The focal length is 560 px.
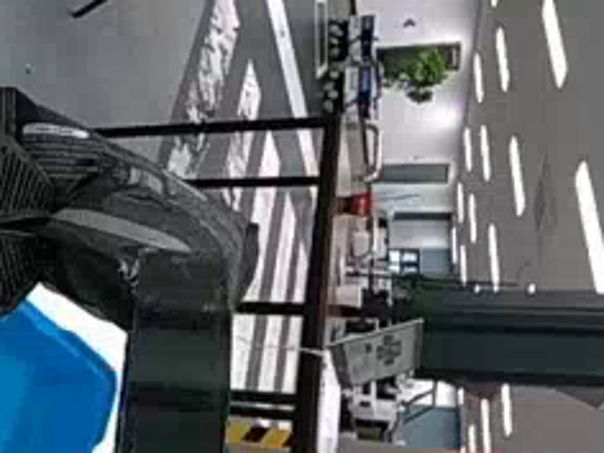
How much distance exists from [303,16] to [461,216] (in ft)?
11.727

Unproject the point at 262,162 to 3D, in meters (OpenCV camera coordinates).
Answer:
(-0.350, -0.545, 4.703)

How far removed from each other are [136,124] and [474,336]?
64.05 inches

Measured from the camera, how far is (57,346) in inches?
20.40

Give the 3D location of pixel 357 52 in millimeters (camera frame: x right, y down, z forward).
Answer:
(771, -2539, 8209)

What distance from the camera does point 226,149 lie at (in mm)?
3727

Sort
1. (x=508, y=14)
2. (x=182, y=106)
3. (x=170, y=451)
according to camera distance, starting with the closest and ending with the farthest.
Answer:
(x=170, y=451) < (x=182, y=106) < (x=508, y=14)

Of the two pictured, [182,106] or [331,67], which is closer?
[182,106]

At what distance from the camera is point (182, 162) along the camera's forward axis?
2.983m

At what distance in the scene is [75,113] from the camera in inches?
76.72

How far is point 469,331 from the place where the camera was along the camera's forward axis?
75.76 inches

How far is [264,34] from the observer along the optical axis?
475.9 centimetres

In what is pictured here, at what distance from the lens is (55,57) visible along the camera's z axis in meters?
1.818

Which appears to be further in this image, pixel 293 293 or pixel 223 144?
pixel 293 293

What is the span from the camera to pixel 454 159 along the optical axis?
8.215 metres

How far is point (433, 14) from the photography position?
8.626 meters

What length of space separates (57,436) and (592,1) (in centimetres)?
566.5

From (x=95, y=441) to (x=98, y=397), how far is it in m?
0.045

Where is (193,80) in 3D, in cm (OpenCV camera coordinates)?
(-62.2, -83.1, 309.2)

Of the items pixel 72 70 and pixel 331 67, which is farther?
pixel 331 67

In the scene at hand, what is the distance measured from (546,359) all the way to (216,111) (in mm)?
2395

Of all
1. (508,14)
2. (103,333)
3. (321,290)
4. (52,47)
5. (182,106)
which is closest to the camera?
(103,333)

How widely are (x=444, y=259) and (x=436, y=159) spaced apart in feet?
4.733
